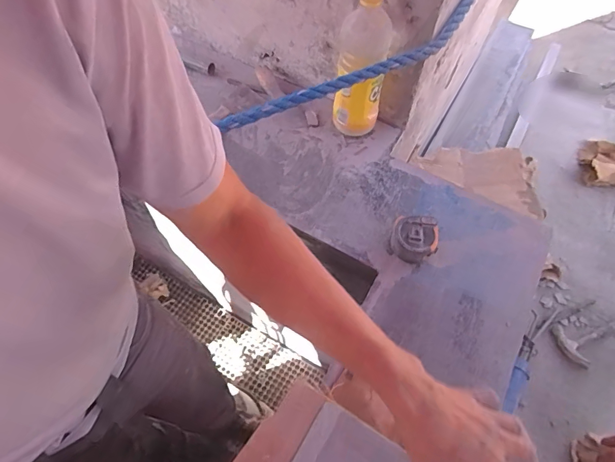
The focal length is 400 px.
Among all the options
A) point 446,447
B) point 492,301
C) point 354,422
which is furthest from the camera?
point 492,301

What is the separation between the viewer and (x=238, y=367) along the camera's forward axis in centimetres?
167.3

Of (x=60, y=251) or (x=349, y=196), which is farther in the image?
(x=349, y=196)

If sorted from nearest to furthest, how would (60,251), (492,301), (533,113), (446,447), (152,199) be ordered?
1. (60,251)
2. (152,199)
3. (446,447)
4. (492,301)
5. (533,113)

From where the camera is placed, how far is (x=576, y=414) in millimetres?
934

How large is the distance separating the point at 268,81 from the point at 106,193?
648mm

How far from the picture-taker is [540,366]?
3.151 ft

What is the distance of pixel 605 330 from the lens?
103.4 centimetres

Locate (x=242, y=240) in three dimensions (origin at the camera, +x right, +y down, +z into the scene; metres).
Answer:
(-0.057, 0.009, 0.348)

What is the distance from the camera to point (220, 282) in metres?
1.649

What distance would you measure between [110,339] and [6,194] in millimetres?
263

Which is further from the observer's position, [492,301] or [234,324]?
[234,324]

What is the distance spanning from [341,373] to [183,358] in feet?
0.881

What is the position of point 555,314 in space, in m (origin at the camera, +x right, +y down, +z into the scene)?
(0.648, 0.217, 1.043)

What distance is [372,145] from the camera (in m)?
0.769

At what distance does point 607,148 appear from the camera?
130.8cm

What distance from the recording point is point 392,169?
2.411 ft

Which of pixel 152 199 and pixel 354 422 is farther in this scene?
pixel 354 422

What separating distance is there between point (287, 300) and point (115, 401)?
0.273m

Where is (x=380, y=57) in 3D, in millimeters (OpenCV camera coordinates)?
(115, -274, 632)

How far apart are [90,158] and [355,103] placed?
1.852 ft

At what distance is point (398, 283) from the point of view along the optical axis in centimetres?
62.0

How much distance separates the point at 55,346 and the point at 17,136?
0.607 feet
